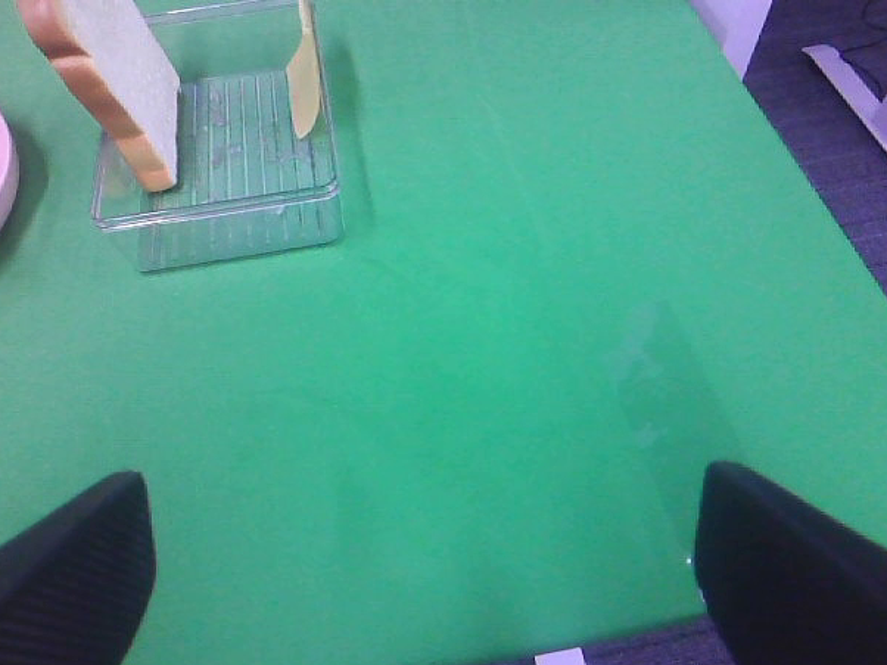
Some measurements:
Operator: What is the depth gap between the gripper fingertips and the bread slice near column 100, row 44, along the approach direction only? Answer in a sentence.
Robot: Along the gripper's pointing direction, the bread slice near column 100, row 44 lies ahead of the fingertips by 12.8in.
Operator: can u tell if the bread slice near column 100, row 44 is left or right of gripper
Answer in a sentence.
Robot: Compared with the jaws, the bread slice near column 100, row 44 is off to the left.
